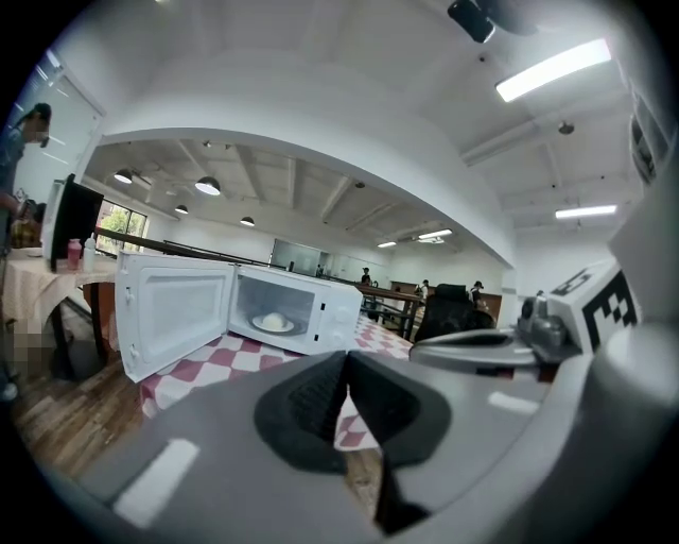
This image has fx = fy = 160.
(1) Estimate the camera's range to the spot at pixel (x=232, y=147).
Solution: approximately 246 cm
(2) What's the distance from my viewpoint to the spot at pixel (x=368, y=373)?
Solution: approximately 9 cm
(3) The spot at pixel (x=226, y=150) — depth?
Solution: approximately 259 cm
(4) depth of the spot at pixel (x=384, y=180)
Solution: approximately 163 cm
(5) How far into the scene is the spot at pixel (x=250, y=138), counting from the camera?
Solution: approximately 117 cm
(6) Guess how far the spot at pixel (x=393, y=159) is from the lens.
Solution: approximately 167 cm
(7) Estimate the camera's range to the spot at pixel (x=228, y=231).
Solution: approximately 455 cm
